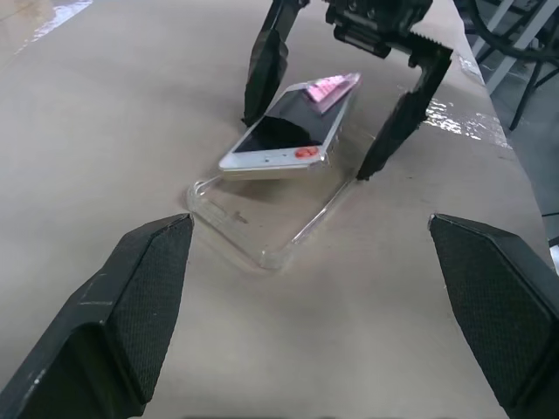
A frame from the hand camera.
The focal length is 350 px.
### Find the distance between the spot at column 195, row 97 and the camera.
21.7 centimeters.

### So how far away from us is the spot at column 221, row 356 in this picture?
12.1 centimeters.

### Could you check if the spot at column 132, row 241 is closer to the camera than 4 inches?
Yes.

